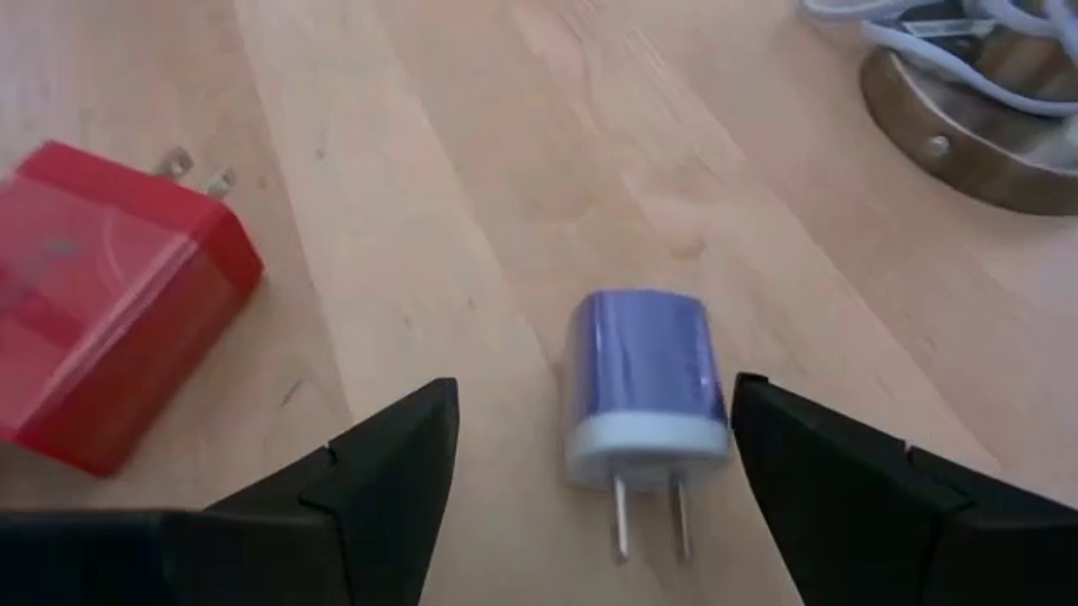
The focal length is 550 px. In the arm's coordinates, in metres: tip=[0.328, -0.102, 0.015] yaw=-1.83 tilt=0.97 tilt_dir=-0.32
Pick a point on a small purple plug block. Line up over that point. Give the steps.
Small purple plug block: at (649, 386)
Spot straight below the gripper: (594, 398)
Offset right in the picture: about 0.009 m
Offset up in the picture: about -0.001 m
Picture right, in the arm's axes = (cos(yaw), sin(yaw)) = (cos(-1.83), sin(-1.83)) = (-0.256, -0.967)
Picture up, in the arm's axes = (-sin(yaw), cos(yaw)) = (0.967, -0.256)
Move = offset right * picture right + offset up * picture up = 0.009 * (-0.256, -0.967) + (-0.001) * (0.967, -0.256) = (-0.003, -0.008) m
New position = tip + move = (0.328, -0.102) + (-0.003, -0.008) = (0.325, -0.110) m
Length of the move = sqrt((-0.003)^2 + (-0.008)^2) = 0.009 m
Lined up before the move (within 0.02 m)? 0.009 < 0.02, so yes
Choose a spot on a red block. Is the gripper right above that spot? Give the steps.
Red block: at (103, 320)
Spot straight below the gripper: (594, 398)
Offset right in the picture: about -0.092 m
Offset up in the picture: about 0.007 m
Picture right, in the arm's axes = (cos(yaw), sin(yaw)) = (cos(-1.83), sin(-1.83)) = (-0.256, -0.967)
Picture up, in the arm's axes = (-sin(yaw), cos(yaw)) = (0.967, -0.256)
Move = offset right * picture right + offset up * picture up = -0.092 * (-0.256, -0.967) + 0.007 * (0.967, -0.256) = (0.030, 0.087) m
New position = tip + move = (0.328, -0.102) + (0.030, 0.087) = (0.358, -0.015) m
Length of the move = sqrt(0.030^2 + 0.087^2) = 0.092 m
Lined up (within 0.02 m)? 0.092 >= 0.02, so no
